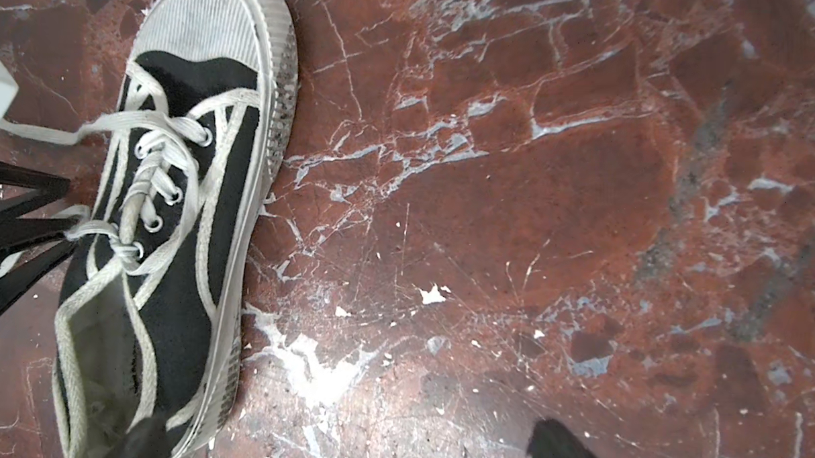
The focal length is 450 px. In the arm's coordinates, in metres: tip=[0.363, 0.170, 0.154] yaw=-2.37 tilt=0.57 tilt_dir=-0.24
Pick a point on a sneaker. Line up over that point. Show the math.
Sneaker: pixel (199, 124)
Going straight down, the gripper lands at: (429, 285)
Offset right in the image ≈ -0.103 m
Offset up in the image ≈ 0.076 m
Image right, in the arm's axes = (cos(yaw), sin(yaw)) = (cos(-2.37), sin(-2.37)) = (-0.717, -0.697)
Image up, in the arm's axes = (-sin(yaw), cos(yaw)) = (0.697, -0.717)
Move = offset right × image right + offset up × image up = -0.103 × (-0.717, -0.697) + 0.076 × (0.697, -0.717) = (0.127, 0.017) m
Target = tip + move = (0.363, 0.170) + (0.127, 0.017) = (0.490, 0.187) m
Length of the move = √(0.127² + 0.017²) = 0.128 m
Lined up before moving (within 0.02 m)? 0.128 ≥ 0.02, so no
